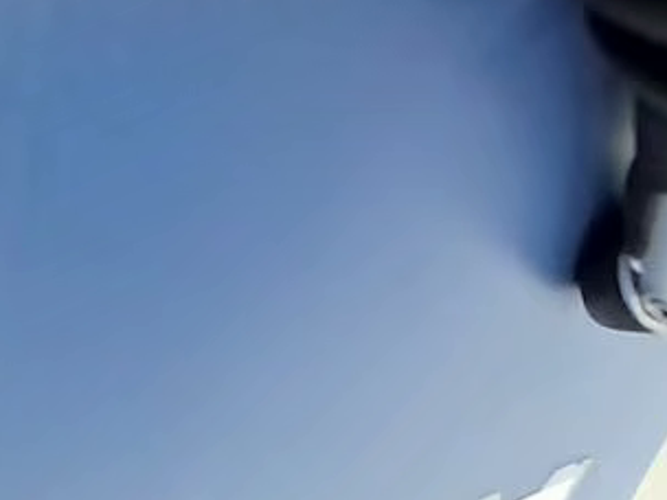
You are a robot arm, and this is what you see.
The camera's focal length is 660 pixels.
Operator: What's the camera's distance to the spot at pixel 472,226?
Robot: Approximately 2.8 inches.
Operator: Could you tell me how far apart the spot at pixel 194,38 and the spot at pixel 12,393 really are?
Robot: Approximately 1.1 inches.
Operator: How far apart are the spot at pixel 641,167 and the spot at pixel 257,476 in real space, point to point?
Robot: Approximately 1.9 inches.
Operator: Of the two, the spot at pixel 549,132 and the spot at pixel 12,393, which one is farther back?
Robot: The spot at pixel 549,132.
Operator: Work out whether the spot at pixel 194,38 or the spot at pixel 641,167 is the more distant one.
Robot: The spot at pixel 641,167.
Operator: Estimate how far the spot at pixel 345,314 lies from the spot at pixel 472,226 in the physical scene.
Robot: Approximately 0.7 inches.
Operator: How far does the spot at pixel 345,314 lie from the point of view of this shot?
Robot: Approximately 2.5 inches.
